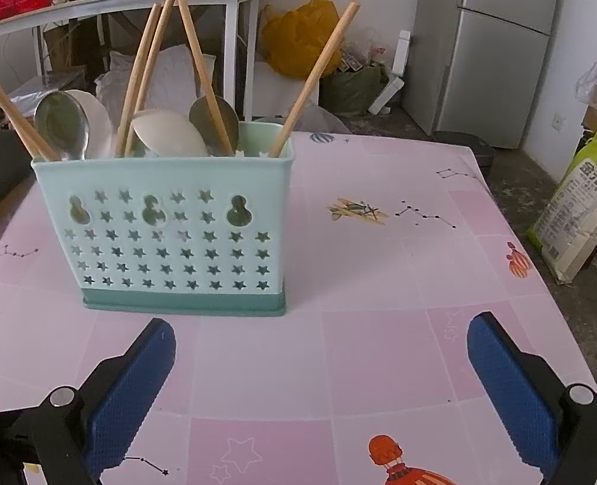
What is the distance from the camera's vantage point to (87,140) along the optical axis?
0.803 ft

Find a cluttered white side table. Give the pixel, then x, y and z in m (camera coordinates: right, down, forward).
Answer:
(111,2), at (-0.534, -0.651, 0.744)

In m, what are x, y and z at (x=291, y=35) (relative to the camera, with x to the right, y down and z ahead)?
(-0.042, -0.964, 1.505)

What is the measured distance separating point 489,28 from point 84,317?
1909mm

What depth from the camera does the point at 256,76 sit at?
5.452 feet

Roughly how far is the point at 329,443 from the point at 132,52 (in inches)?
76.74

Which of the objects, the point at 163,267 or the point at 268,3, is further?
the point at 268,3

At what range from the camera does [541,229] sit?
3.617 feet

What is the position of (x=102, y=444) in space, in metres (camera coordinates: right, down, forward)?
(-0.043, 0.045, 0.062)

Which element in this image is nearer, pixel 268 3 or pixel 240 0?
pixel 240 0

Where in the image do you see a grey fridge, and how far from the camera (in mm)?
(494, 2), 1268 mm

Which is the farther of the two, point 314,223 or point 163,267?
point 314,223

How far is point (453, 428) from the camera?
0.734ft

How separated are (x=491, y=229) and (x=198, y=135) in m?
0.367

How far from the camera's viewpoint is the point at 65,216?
0.226 m

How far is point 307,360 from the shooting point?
0.889ft

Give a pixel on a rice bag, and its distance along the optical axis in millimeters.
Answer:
[589, 202], 904 millimeters

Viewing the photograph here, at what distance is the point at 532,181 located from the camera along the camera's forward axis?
1.598 meters

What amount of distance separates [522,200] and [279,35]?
4.577ft

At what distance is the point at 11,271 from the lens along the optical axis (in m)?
0.299
